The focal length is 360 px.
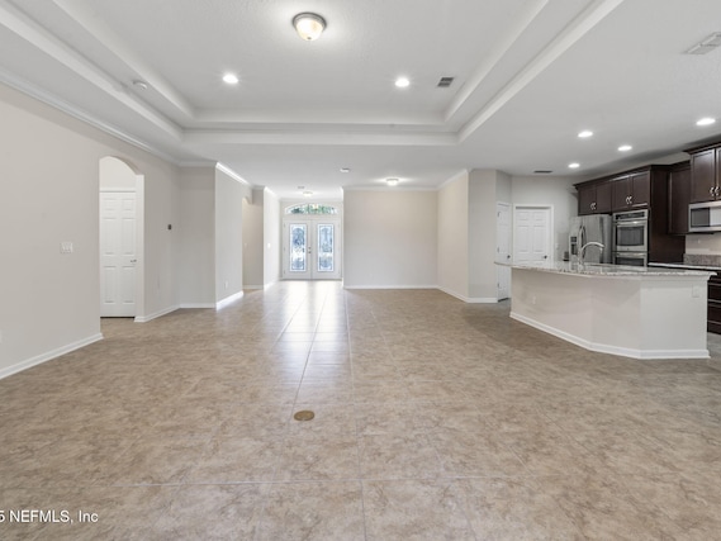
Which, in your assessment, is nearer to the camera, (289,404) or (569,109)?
(289,404)

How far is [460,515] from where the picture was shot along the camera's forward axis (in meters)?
1.56

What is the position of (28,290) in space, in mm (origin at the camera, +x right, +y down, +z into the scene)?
(-3178, 195, 3499)

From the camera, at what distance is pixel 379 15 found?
2908 mm

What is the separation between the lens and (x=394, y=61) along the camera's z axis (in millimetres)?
3613

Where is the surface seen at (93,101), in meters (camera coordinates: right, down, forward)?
(-2.85, -1.79, 3.89)

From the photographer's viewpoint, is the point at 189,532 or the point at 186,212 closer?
the point at 189,532

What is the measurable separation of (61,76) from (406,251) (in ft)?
24.5

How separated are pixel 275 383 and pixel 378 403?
945 mm

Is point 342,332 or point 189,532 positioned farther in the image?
point 342,332

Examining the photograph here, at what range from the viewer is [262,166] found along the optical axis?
6920 millimetres

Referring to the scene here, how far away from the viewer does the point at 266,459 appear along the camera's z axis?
1.98 m

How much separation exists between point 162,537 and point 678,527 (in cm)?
209

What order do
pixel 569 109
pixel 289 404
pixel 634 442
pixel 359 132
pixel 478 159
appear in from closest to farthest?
pixel 634 442, pixel 289 404, pixel 569 109, pixel 359 132, pixel 478 159

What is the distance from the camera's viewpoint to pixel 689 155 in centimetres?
540

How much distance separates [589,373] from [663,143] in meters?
4.31

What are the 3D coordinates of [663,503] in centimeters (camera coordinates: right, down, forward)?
(136, 105, 162)

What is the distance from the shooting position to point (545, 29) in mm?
2824

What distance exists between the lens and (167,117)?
486 cm

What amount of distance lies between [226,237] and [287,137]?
2.94 m

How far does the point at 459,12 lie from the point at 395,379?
9.99ft

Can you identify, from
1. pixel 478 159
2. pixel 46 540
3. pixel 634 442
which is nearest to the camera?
pixel 46 540

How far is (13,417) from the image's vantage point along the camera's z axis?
246 cm
